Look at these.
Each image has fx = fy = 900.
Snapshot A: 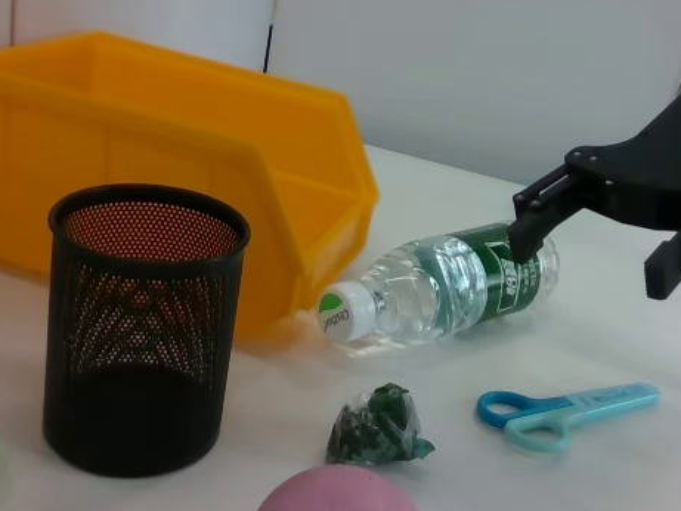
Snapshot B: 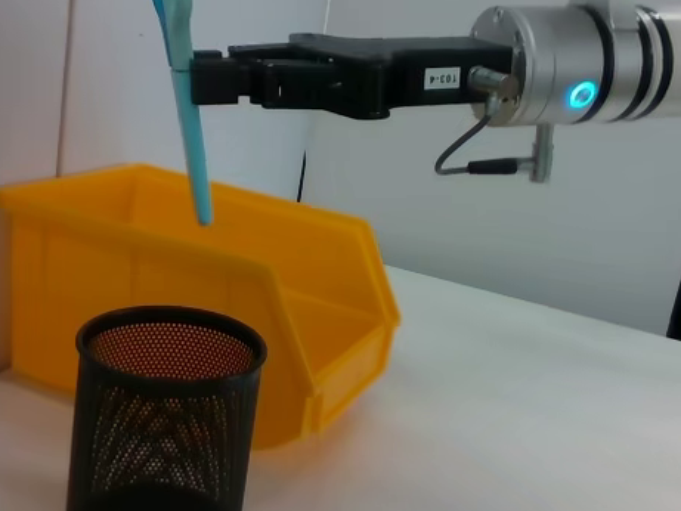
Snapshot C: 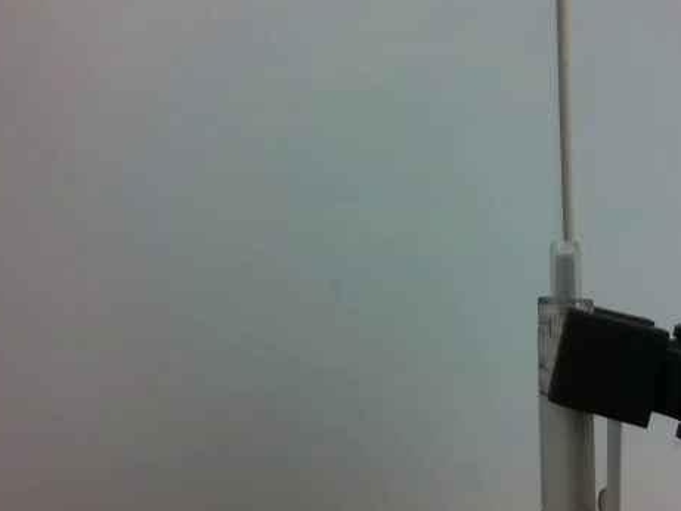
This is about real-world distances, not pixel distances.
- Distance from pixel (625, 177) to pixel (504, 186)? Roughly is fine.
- 8 cm
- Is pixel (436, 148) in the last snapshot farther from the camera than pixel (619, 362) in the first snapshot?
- nope
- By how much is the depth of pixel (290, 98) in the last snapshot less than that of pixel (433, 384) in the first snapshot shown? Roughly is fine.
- 7 cm
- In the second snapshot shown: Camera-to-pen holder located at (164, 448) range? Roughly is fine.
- 38 cm
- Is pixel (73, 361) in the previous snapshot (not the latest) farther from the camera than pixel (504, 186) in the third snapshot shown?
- yep
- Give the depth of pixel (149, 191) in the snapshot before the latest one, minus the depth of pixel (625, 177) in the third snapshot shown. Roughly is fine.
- 13 cm
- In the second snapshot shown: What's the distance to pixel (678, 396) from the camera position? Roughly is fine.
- 70 cm
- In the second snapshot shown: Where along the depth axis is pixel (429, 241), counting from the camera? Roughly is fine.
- 95 cm
